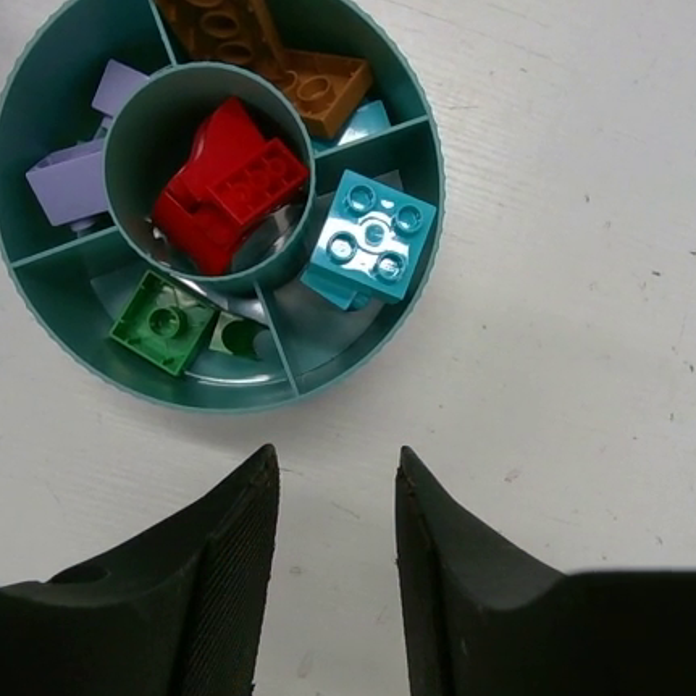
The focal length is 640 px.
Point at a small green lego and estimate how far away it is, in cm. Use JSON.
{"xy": [165, 325], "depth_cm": 25.9}
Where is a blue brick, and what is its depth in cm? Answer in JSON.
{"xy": [378, 228], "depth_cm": 19.6}
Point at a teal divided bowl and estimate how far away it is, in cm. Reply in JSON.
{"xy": [76, 283], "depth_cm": 25.4}
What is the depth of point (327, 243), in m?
0.192
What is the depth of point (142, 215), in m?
0.211
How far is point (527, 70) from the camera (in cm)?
30.2
